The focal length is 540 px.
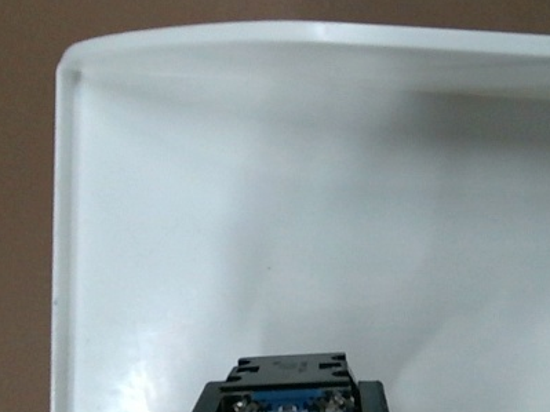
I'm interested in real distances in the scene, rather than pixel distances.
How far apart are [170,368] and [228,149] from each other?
8.2cm

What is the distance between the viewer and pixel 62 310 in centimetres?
19.0

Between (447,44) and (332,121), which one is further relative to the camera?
(332,121)

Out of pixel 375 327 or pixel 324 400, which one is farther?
pixel 375 327

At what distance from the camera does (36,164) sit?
408 mm

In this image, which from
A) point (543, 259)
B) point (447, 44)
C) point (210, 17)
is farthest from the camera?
point (210, 17)

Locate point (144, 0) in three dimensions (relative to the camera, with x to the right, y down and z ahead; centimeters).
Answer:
(-9.3, -14.7, 39.4)

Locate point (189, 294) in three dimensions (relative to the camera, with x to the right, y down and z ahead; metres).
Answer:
(-0.030, 0.032, 0.195)

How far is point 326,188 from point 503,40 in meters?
0.083

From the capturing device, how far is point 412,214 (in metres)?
0.186

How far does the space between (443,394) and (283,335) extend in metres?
0.063

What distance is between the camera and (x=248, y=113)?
188 millimetres

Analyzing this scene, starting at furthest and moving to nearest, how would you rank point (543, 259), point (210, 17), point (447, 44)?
point (210, 17), point (543, 259), point (447, 44)

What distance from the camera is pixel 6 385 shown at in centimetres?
42.4

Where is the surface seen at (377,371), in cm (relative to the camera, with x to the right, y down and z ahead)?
(3.7, 6.1, 19.2)

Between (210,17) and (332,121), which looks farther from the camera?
(210,17)

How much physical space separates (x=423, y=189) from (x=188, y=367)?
0.106 meters

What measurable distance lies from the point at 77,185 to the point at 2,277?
27.1cm

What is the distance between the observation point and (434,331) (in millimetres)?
188

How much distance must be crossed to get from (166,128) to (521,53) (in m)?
0.118

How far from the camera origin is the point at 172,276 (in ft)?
0.638

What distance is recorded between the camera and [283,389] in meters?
0.136

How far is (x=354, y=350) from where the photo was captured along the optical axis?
0.629ft
